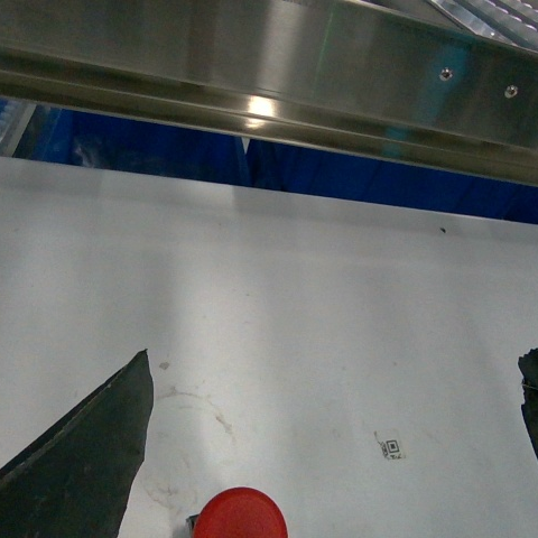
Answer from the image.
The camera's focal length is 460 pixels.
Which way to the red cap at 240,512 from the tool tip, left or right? left
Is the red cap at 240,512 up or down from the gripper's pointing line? down
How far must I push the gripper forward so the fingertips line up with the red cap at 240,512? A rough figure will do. roughly 3 cm
